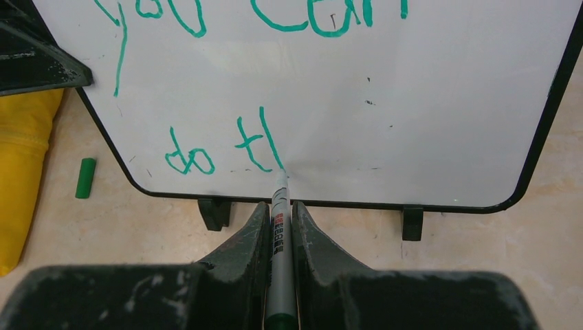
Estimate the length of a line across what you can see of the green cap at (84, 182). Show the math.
True size ≈ 4.2 cm
Edge pixels: (81, 198), (89, 158)
Size in the image = √((89 - 81)² + (198 - 158)²) = 41 px
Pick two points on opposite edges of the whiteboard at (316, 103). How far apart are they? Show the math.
True size ≈ 29.7 cm
Edge pixels: (88, 103), (544, 103)
Size in the image = 544 - 88 = 456 px
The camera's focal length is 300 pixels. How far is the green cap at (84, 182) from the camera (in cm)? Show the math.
Depth = focal length × true size / size in the image = 300 × 4.2 / 41 = 30.7 cm
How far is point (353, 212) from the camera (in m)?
0.246
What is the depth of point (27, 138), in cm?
31.2
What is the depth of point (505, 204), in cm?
18.8
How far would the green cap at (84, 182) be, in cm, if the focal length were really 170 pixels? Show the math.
Depth = focal length × true size / size in the image = 170 × 4.2 / 41 = 17.4 cm
